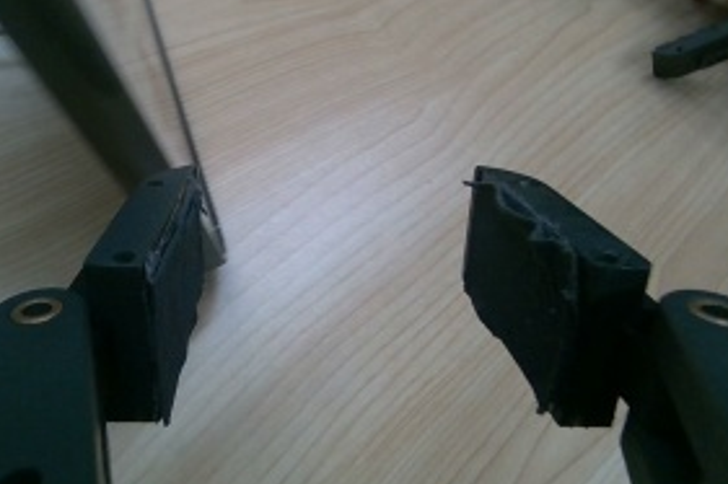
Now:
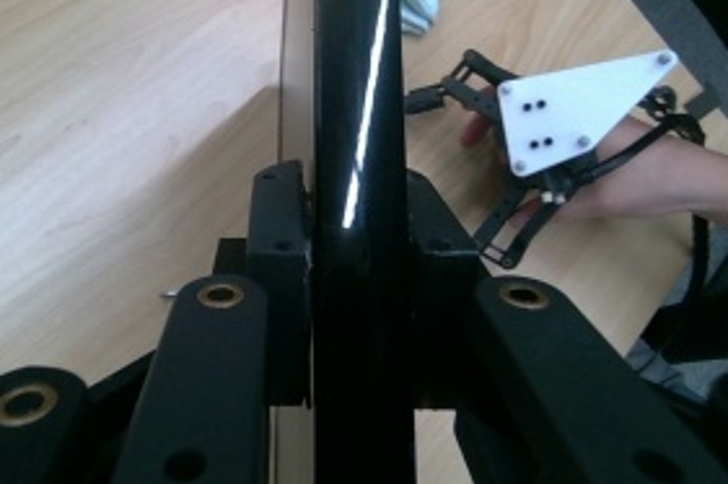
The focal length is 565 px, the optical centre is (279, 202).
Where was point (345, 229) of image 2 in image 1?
moved
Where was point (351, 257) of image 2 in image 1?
moved
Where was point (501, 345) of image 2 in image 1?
on the gripper
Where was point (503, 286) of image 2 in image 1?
on the gripper
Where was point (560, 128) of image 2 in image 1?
out of view
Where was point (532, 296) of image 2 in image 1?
on the gripper
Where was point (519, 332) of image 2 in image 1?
on the gripper
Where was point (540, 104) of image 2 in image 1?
out of view
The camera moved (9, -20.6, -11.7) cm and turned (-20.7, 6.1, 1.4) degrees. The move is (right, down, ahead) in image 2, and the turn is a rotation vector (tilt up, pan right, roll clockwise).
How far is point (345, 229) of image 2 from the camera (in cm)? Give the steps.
In image 1: it moved, so can't triangulate
Estimated depth ≈ 8.2 cm
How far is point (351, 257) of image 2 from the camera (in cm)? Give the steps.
In image 1: it moved, so can't triangulate
Estimated depth ≈ 8.1 cm
